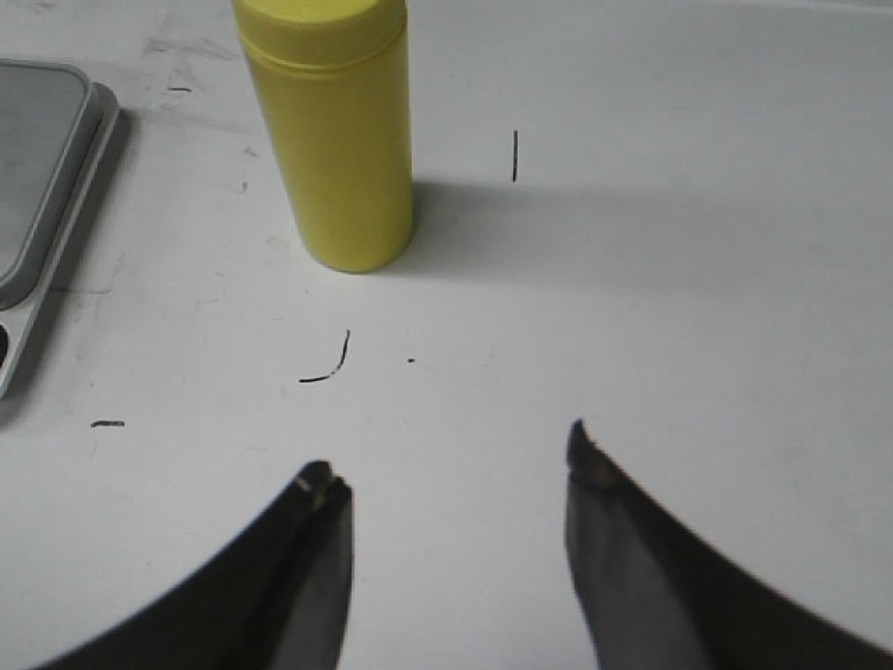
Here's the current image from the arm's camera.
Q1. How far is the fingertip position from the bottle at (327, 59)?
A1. 7.0in

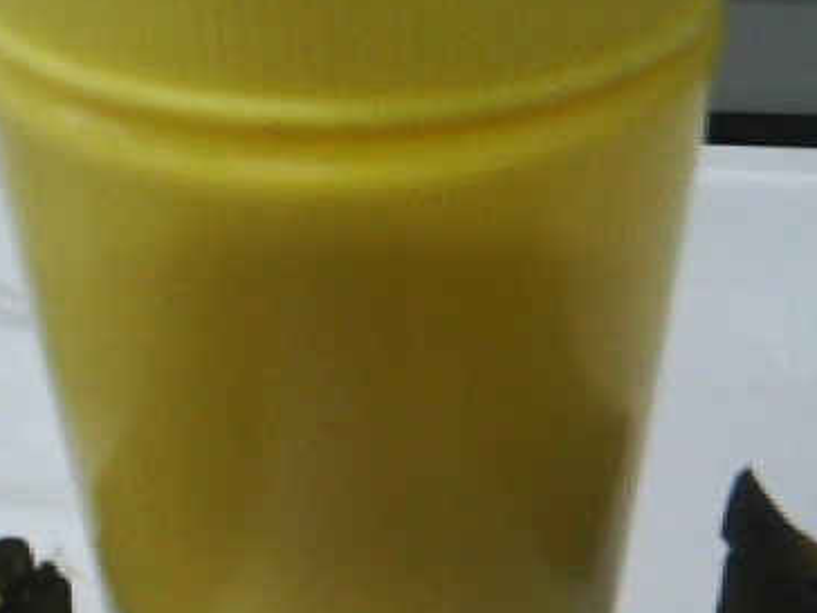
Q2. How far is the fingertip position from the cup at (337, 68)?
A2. 2.5in

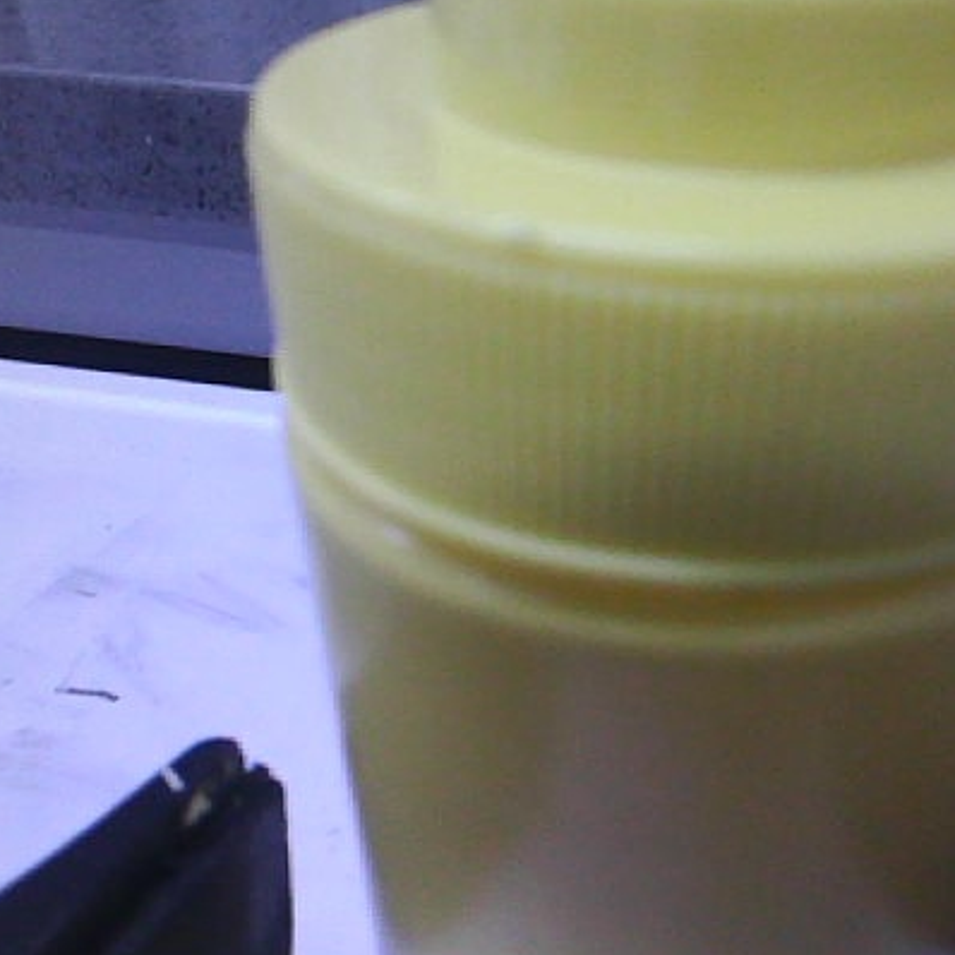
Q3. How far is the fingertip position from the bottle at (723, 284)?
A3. 2.6in

